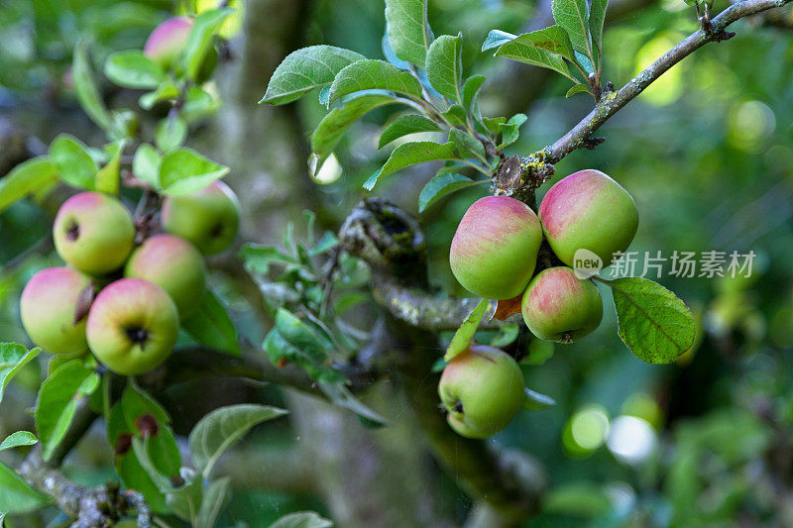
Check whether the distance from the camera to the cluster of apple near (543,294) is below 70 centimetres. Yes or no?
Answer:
Yes.
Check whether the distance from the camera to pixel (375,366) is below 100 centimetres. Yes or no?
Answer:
Yes.
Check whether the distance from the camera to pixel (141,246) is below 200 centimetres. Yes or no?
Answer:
Yes.
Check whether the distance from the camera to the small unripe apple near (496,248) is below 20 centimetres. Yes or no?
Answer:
No.
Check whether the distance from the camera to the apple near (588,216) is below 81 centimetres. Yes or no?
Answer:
Yes.
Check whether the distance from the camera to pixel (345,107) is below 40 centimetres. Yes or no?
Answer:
No.
